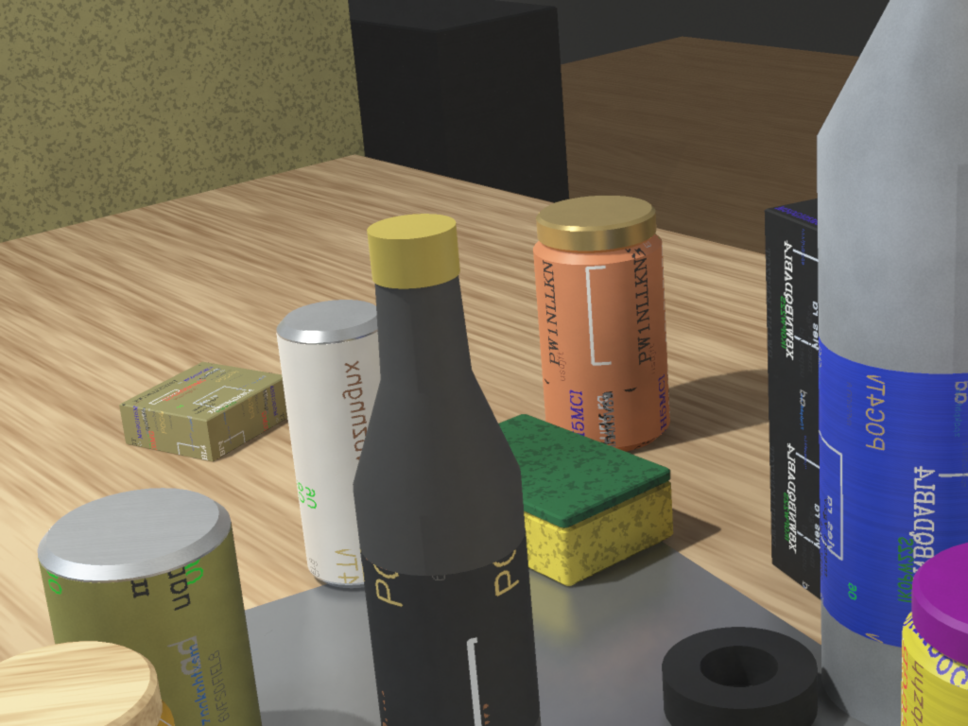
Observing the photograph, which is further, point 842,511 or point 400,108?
point 400,108

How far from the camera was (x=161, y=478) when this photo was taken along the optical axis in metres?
0.940

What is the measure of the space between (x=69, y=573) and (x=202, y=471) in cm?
34.6

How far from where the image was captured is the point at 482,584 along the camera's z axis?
563 mm

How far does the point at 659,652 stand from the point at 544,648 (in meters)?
0.051

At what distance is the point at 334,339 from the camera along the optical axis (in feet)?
2.449

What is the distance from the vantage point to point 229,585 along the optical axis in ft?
2.050

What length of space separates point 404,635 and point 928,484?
0.202 m

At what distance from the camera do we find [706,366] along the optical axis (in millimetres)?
1036

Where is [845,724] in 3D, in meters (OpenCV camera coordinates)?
(0.146, 0.146, 0.655)

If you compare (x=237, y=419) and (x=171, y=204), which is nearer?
(x=237, y=419)

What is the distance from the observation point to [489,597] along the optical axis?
0.566 meters

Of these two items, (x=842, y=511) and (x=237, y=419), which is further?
(x=237, y=419)

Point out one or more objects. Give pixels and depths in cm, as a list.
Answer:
- sponge (585, 500): 78.0 cm
- box (204, 411): 95.9 cm

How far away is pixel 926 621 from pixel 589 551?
0.906 ft

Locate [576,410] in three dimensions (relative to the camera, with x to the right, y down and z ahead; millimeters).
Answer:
(52, 27, 912)

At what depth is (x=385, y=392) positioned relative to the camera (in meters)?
0.557

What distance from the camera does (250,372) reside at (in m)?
1.014
